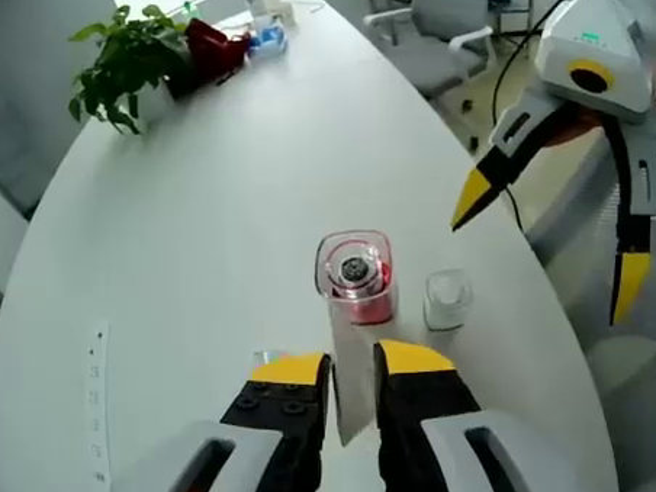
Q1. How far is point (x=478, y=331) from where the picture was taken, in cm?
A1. I'd say 26.7 cm.

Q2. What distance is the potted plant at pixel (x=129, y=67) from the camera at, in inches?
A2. Maybe 20.1 in.

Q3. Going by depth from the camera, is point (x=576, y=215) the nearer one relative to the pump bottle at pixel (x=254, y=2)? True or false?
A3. true

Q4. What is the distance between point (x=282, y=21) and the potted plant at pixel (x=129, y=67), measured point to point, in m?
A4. About 0.618 m apart.

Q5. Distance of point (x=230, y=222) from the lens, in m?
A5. Approximately 0.419 m.

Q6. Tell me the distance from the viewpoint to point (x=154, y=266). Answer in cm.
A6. Around 41.1 cm.

